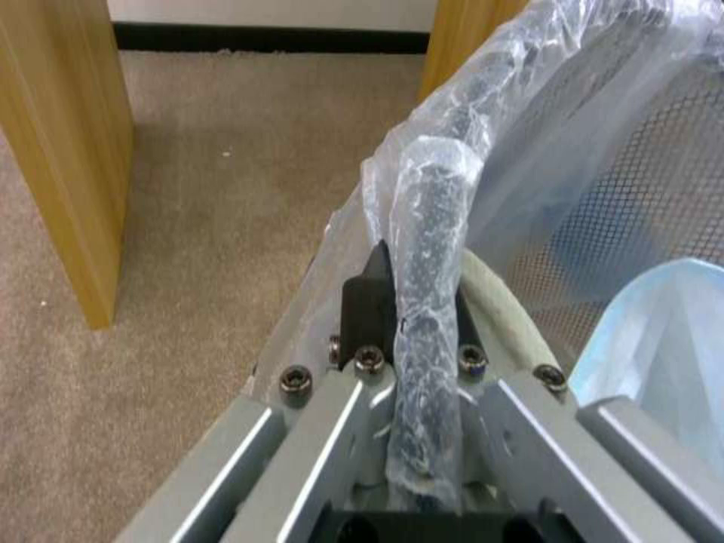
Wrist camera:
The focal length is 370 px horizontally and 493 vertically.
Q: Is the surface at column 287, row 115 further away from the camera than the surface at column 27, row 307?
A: Yes
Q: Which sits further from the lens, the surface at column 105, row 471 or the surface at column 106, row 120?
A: The surface at column 106, row 120
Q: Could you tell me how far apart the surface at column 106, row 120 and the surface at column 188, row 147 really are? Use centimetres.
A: Roughly 17.1 centimeters
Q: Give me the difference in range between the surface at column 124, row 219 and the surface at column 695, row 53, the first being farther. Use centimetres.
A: Roughly 43.9 centimeters
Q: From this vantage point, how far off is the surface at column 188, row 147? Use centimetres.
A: Roughly 69.4 centimeters
